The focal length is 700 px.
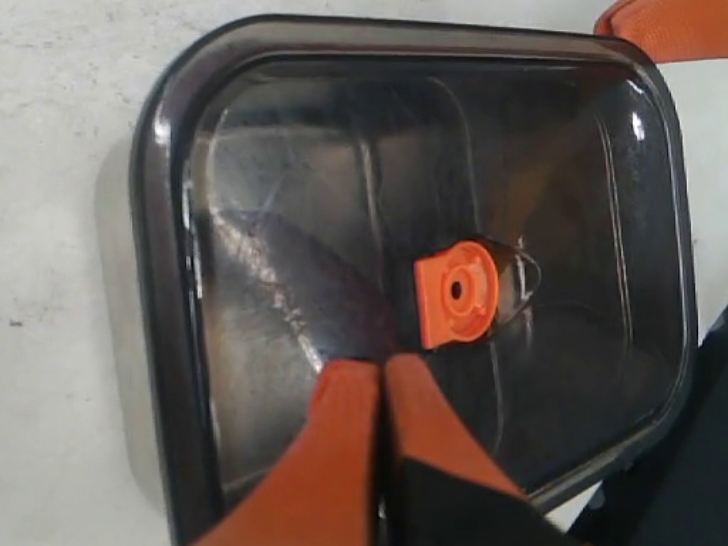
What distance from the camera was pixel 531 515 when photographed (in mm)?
74

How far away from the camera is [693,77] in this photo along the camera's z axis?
45.1 cm

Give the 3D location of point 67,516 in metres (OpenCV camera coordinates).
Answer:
(-0.084, 0.069, 0.208)

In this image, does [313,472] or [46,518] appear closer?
[313,472]

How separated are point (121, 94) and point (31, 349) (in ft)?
0.261

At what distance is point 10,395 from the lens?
0.198 m

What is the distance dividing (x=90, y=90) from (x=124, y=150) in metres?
0.020

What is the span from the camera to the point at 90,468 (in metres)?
0.212

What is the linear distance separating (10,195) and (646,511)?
1.470 ft

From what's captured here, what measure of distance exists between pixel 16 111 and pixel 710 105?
0.431 m

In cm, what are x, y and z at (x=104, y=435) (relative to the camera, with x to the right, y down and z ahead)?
(-7.7, 4.8, 21.4)

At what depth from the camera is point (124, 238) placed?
0.710 feet

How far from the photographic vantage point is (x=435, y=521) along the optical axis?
0.072 metres

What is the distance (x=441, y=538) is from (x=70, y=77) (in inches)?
7.28

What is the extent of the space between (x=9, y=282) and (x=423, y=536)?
165mm

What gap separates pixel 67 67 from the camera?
0.672 ft

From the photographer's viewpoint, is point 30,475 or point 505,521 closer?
point 505,521

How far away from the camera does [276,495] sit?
3.06 inches

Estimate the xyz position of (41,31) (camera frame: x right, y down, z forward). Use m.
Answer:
(-0.093, -0.069, 0.200)

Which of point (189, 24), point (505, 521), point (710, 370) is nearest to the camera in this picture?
point (505, 521)

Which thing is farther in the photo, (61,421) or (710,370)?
(710,370)

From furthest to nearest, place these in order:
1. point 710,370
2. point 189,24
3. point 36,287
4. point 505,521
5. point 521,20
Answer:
point 710,370
point 521,20
point 189,24
point 36,287
point 505,521

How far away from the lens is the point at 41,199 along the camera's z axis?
0.660 feet
